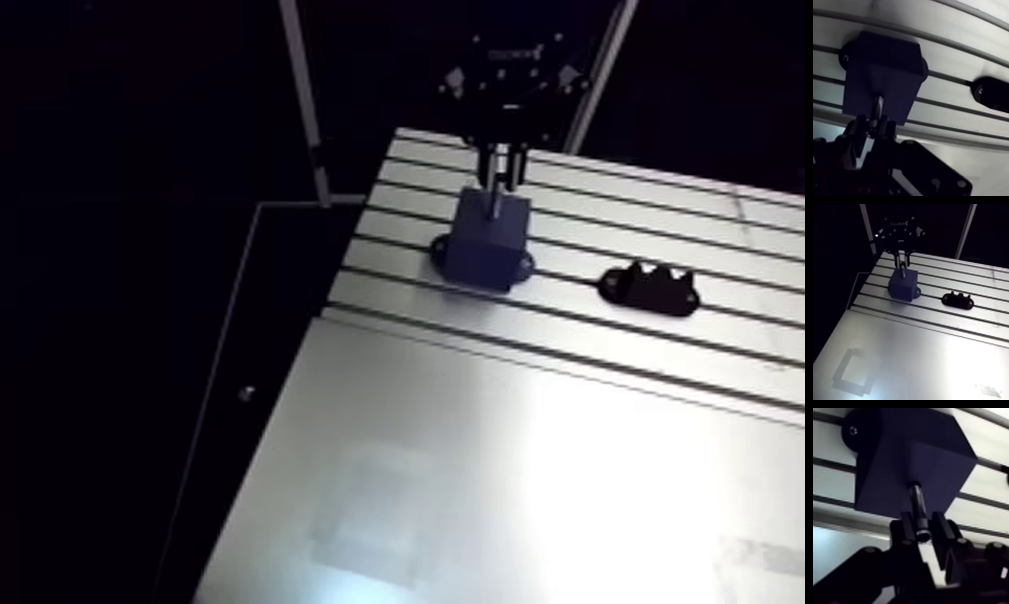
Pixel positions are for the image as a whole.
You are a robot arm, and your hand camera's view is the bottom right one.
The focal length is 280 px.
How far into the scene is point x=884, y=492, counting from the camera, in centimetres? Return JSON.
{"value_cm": 20.9}
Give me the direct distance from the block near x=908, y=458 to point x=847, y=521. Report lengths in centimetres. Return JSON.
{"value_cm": 16.2}
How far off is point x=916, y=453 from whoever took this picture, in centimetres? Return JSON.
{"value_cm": 18.9}
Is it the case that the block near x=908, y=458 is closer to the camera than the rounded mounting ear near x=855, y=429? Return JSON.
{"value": true}
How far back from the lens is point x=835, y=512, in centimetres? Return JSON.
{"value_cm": 31.6}
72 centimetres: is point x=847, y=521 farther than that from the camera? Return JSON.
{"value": false}
